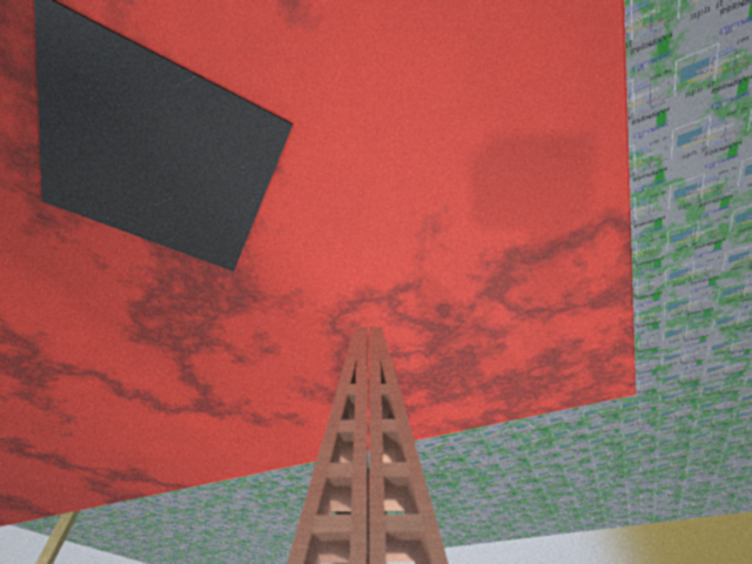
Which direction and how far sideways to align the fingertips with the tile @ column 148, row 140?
0.112 m left to line up with the tile @ column 148, row 140.

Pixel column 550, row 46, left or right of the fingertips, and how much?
Approximately 0.081 m right.

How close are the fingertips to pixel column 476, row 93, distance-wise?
0.131 m away.

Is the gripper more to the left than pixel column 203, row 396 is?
no

